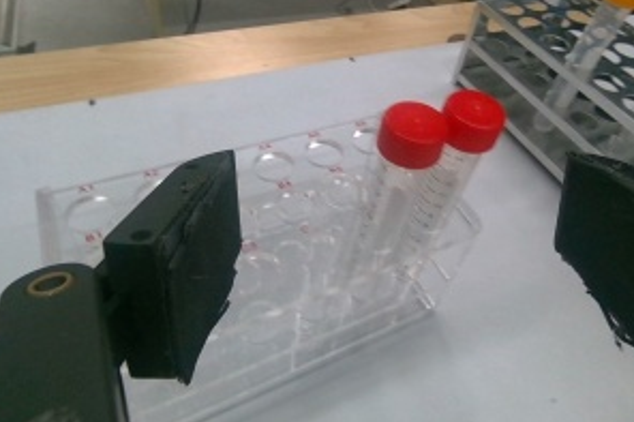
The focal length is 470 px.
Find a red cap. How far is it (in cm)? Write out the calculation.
Position in the image: (412, 127)
Edge pixels: (401, 166), (422, 103)
Size in the image = sqrt((422 - 401)^2 + (166 - 103)^2) = 66 px
True size ≈ 2.1 cm
Distance = focal length * true size / size in the image = 470 * 2.1 / 66 = 15.0 cm
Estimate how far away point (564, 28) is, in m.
0.322
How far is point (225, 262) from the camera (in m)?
0.090
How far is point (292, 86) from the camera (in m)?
0.356
